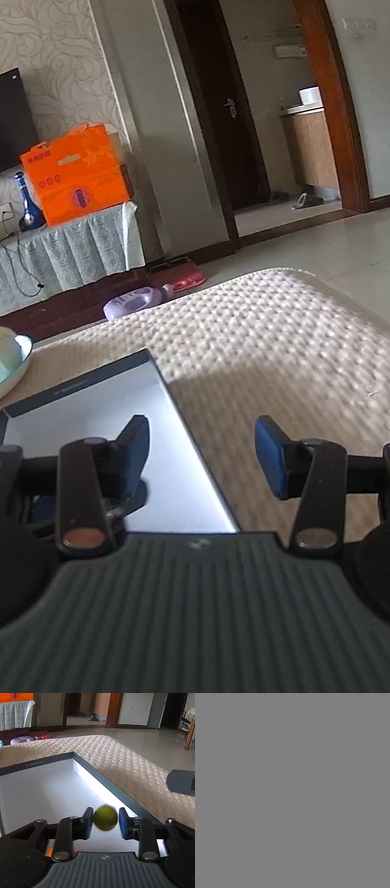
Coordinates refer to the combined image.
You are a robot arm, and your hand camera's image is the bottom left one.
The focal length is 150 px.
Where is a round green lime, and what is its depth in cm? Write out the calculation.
Pixel: (105, 819)
Endpoints: (96, 827), (115, 808)
Size in pixels = √((115 - 96)² + (827 - 808)²) = 27 px
Real size ≈ 2.3 cm
Depth = focal length · real size / size in pixels = 150 · 2.3 / 27 = 12.8 cm
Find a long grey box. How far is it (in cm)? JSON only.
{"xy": [6, 800], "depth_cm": 21.2}
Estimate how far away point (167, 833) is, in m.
0.084
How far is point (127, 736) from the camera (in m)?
2.429
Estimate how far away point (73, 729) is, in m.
2.302
